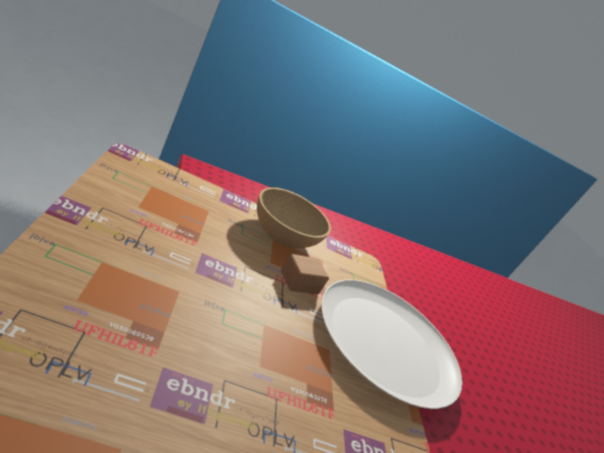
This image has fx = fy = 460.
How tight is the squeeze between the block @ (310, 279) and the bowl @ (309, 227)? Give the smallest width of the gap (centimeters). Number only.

2.2

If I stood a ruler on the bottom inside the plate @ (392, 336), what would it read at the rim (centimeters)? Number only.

1.2

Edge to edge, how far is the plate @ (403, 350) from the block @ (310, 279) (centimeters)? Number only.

0.4

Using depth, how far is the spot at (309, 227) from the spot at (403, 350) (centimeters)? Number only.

20.0

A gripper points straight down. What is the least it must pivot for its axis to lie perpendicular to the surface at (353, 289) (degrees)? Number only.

28

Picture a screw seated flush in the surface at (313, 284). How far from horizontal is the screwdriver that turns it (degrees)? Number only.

0

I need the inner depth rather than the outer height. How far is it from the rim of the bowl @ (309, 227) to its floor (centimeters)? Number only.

4.0

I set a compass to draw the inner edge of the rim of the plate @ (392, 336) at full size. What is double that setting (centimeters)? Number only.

17.6

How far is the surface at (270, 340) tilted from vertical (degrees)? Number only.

90

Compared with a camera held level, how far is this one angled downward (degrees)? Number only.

26

